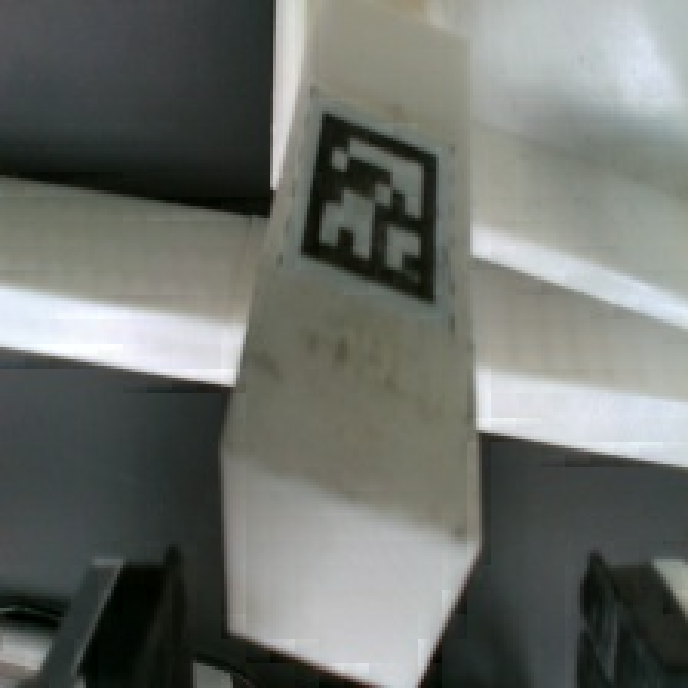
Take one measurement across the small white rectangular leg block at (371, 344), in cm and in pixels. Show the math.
Real span ≈ 2.9 cm
Edge pixels: (247, 344), (471, 344)
Span in the image = 471 - 247 = 224 px
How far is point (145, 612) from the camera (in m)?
0.074
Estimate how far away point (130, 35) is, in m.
0.146
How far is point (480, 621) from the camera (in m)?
0.317
